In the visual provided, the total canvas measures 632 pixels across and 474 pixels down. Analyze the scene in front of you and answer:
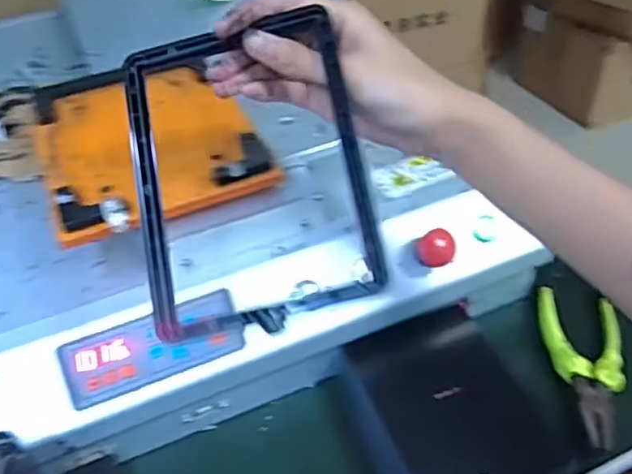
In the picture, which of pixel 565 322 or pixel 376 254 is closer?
pixel 376 254

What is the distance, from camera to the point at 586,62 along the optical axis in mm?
2033

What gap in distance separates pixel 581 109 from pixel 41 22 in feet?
6.11

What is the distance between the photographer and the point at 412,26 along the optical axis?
1.72 meters

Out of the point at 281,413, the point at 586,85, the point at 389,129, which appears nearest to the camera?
the point at 389,129

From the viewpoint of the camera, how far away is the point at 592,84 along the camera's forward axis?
2065mm

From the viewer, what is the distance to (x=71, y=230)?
1.362 feet

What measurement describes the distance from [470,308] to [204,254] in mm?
220

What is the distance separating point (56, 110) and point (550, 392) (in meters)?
0.45

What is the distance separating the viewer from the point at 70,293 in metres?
0.45

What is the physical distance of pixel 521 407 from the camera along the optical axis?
0.47 metres

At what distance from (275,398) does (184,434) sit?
74 millimetres

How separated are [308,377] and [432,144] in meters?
0.24

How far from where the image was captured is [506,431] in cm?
44.4

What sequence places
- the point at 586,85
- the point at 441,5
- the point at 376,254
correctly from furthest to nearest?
the point at 586,85 > the point at 441,5 > the point at 376,254

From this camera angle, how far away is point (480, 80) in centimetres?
186.3

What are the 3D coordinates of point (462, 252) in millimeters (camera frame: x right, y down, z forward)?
(109, 11, 479)

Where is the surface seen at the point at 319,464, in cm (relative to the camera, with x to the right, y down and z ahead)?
(0.2, 16.4, 46.4)

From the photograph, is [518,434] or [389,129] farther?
[518,434]

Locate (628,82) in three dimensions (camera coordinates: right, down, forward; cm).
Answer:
(95.4, -47.2, 196.1)

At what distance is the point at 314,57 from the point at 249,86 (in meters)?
0.04

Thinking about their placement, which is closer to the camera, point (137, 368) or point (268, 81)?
point (268, 81)

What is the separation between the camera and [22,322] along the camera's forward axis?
431 millimetres
